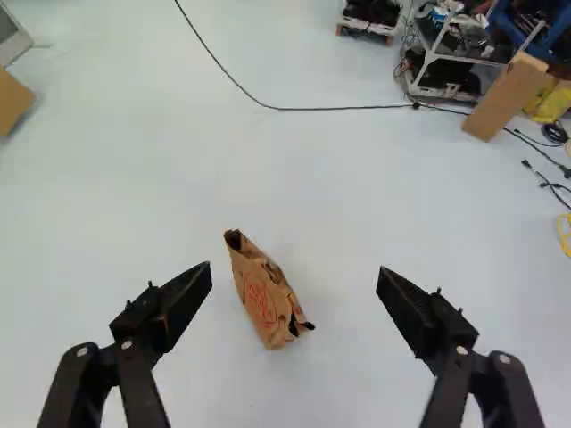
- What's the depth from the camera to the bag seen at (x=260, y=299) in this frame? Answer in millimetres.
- 649 mm
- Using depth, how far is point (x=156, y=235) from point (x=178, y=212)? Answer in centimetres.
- 13.8 cm
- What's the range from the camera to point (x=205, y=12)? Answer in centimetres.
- 187.5 cm
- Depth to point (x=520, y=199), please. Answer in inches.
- 46.9 in
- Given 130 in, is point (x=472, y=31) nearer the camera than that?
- yes
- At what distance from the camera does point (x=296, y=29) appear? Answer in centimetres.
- 182.5 cm
